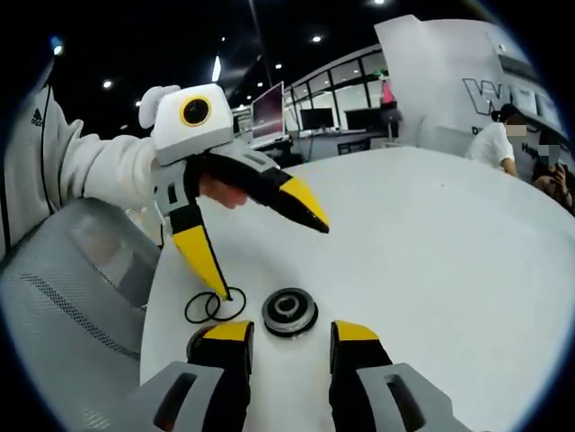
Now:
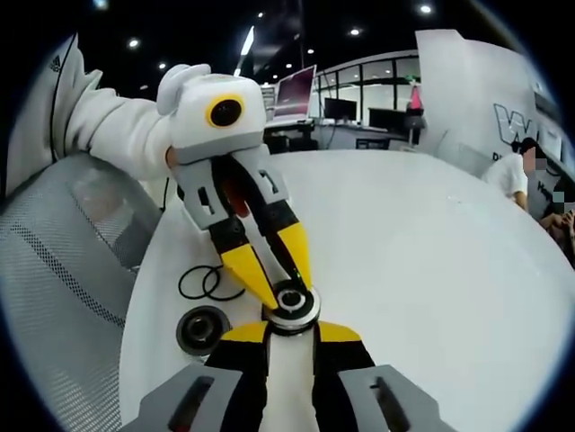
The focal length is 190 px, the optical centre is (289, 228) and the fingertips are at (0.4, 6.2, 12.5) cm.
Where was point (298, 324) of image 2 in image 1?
[296, 325]
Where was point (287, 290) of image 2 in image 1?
[283, 297]
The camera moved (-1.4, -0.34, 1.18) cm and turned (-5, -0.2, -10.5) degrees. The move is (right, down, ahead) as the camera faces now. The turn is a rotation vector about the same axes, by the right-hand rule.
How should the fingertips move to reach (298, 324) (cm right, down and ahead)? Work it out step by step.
Match in image 1: (296, 325)
Lens distortion: too large to triangulate
Depth by eye: about 11.2 cm
Right of the camera: about 0.6 cm
Down from the camera: about 6.2 cm
Offset = (right, down, depth) - fingertips = (0.6, 6.2, 11.2) - (0.4, 6.2, 12.5) = (0.2, 0.0, -1.3) cm
Between the fingers? yes
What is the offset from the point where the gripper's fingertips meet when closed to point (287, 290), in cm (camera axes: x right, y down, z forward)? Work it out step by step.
Match in image 1: (283, 297)
Lens distortion: too large to triangulate
Depth by eye: about 13.3 cm
Right of the camera: about -0.2 cm
Down from the camera: about 4.5 cm
Offset = (right, down, depth) - fingertips = (-0.2, 4.5, 13.3) - (0.4, 6.2, 12.5) = (-0.6, -1.7, 0.8) cm
Between the fingers? maybe
